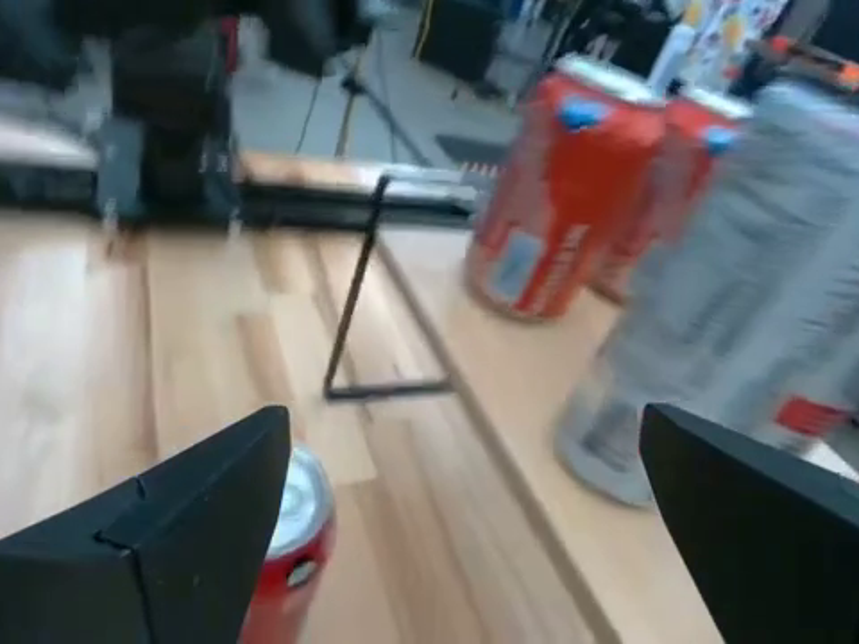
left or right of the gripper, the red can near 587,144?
right

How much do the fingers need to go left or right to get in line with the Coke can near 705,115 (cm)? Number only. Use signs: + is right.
14.6

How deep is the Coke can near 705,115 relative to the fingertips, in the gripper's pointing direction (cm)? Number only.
23.7

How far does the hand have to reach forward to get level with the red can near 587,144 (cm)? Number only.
17.6

